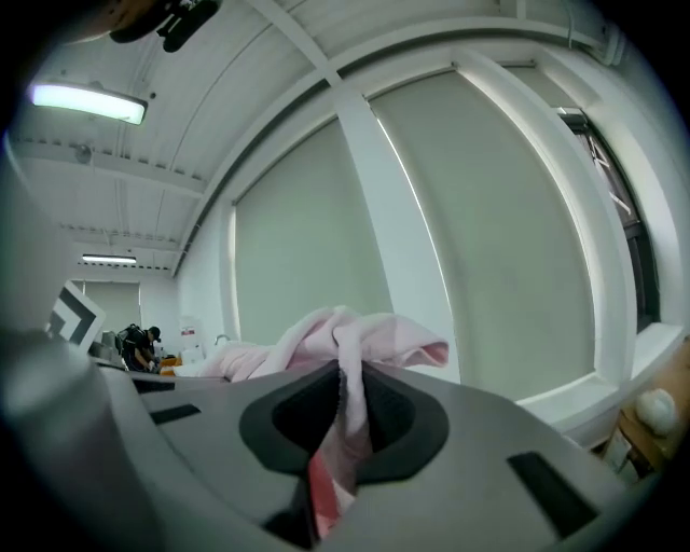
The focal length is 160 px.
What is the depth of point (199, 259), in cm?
195.1
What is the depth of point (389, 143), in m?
0.672
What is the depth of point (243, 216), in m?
1.607
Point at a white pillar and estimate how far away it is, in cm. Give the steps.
Location: (405, 233)
Edges: (376, 244), (428, 229)
Size in pixels = sqrt((428 - 376)**2 + (244 - 229)**2) = 54 px
Real size ~ 22.1 cm
Depth = focal length * real size / size in pixels = 160 * 22.1 / 54 = 65.5 cm
